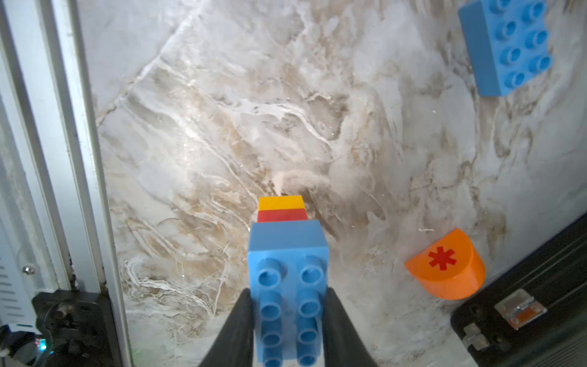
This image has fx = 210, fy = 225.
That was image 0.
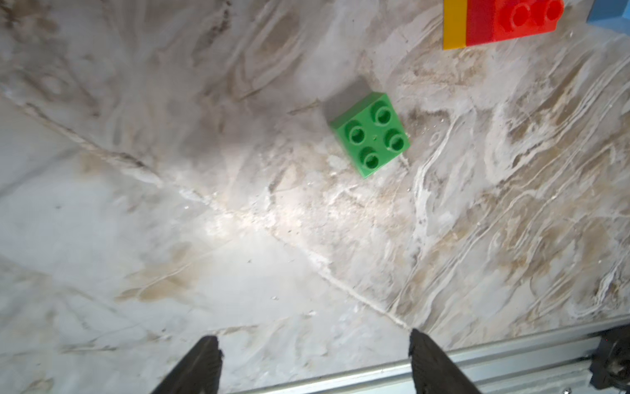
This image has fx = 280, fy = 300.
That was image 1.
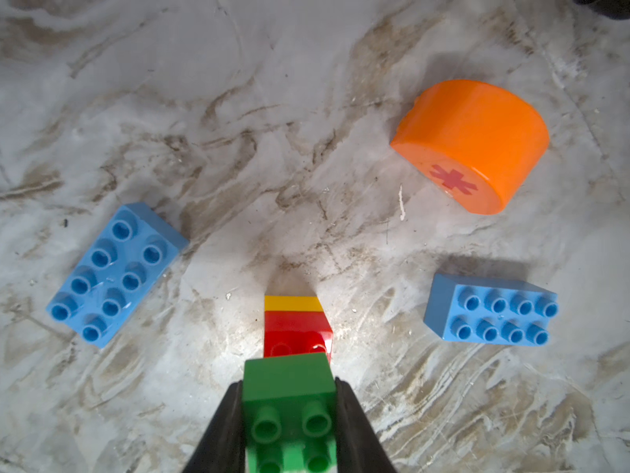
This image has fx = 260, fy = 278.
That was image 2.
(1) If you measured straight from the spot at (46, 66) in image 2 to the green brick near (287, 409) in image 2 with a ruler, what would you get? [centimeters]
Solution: 17.2cm
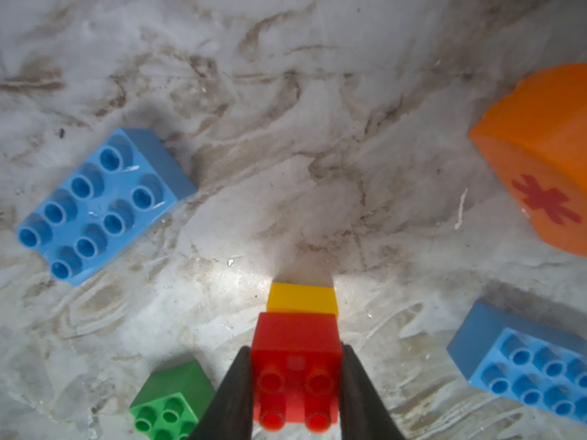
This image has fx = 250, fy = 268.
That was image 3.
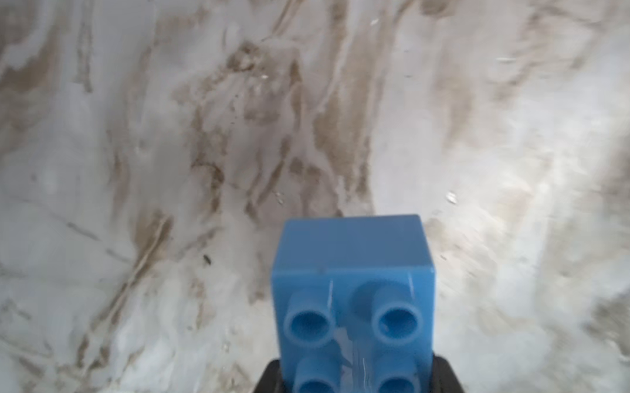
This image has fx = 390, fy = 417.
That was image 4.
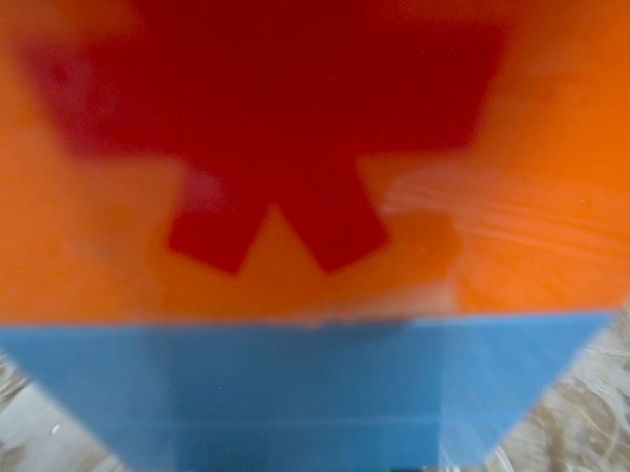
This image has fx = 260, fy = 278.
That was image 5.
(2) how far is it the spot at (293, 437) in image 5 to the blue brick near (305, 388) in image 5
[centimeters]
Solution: 1.6cm
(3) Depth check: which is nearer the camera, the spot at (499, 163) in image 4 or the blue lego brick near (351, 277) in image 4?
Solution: the blue lego brick near (351, 277) in image 4
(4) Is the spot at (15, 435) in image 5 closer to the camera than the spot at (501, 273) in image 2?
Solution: yes
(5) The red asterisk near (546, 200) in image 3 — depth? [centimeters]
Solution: 8.9cm
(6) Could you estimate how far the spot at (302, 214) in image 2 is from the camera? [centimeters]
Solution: 14.8cm
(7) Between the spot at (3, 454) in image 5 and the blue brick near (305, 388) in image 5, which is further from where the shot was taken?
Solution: the spot at (3, 454) in image 5
